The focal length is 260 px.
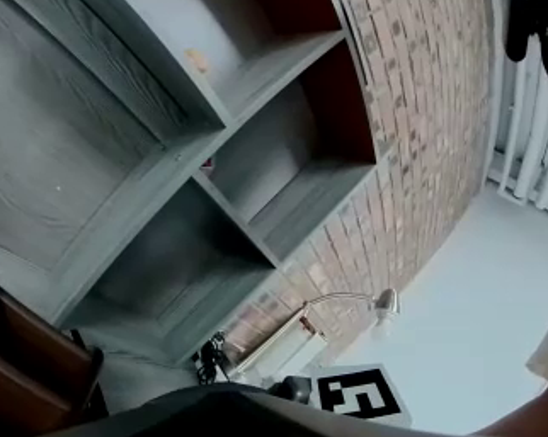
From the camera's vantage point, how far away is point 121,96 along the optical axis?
29.0cm

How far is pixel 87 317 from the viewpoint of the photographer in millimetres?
306

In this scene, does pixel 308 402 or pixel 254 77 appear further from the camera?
pixel 254 77

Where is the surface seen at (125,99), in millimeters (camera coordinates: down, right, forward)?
(-164, -185, 295)

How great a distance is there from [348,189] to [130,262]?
42.0 centimetres

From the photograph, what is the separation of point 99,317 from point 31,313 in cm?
26.7

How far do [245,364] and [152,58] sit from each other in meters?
0.624

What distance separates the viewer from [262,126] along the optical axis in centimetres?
46.7

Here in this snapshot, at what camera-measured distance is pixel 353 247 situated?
90.2cm

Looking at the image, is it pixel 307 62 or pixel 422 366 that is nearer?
pixel 307 62

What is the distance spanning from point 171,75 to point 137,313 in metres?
0.430

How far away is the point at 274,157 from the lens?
51.3cm

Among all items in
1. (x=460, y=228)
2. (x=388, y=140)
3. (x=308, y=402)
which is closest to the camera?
(x=308, y=402)

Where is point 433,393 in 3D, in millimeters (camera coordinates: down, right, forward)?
(967, 996, 1225)

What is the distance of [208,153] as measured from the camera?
0.279 metres

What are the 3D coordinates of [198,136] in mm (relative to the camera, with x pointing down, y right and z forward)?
(-100, -87, 300)

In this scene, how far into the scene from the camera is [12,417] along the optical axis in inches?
2.70

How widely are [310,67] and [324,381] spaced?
1.469ft

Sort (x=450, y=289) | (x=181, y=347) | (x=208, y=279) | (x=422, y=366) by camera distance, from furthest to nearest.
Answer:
(x=450, y=289)
(x=422, y=366)
(x=208, y=279)
(x=181, y=347)

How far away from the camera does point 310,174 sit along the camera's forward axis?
552 millimetres

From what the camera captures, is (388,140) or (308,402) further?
(388,140)

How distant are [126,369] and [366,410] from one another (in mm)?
327

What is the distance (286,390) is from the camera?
0.167 meters
